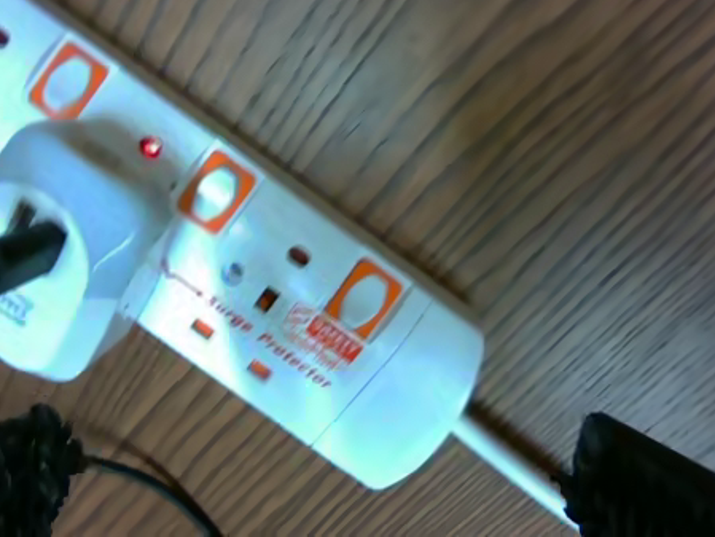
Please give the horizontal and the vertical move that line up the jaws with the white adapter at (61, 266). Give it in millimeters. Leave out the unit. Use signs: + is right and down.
-67, -13
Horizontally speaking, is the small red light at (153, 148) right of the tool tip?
Nope.
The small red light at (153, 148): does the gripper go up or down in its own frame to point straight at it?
up
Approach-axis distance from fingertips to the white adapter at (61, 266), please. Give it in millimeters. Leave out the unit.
44
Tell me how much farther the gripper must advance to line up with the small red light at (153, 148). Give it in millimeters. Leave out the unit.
78
